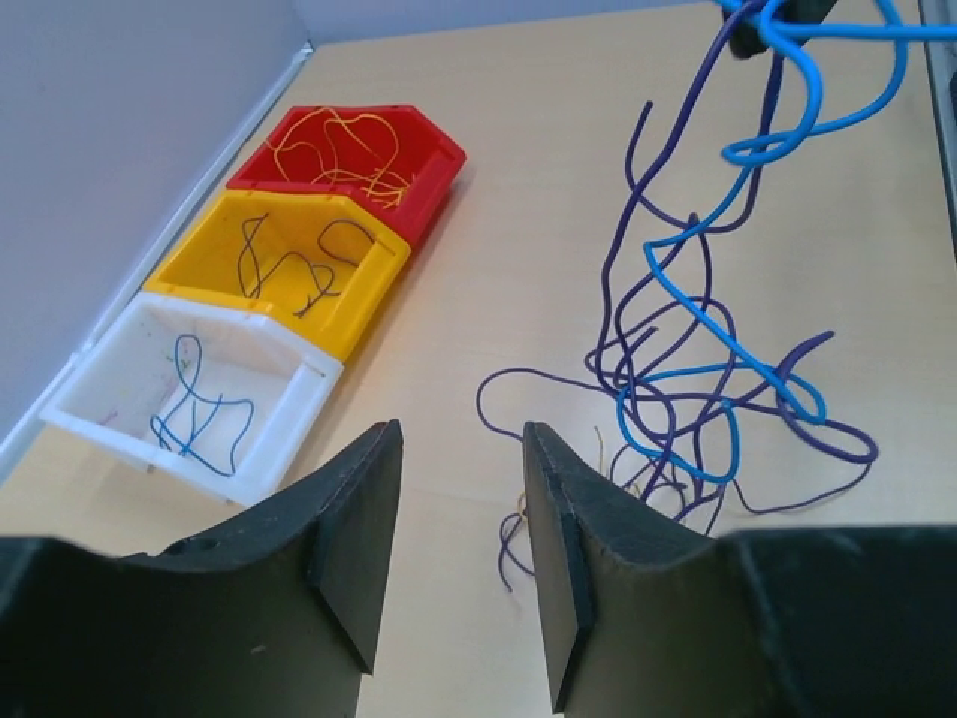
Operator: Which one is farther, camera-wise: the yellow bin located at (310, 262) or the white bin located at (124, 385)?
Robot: The yellow bin.
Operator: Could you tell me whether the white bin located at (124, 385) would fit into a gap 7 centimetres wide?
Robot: No.
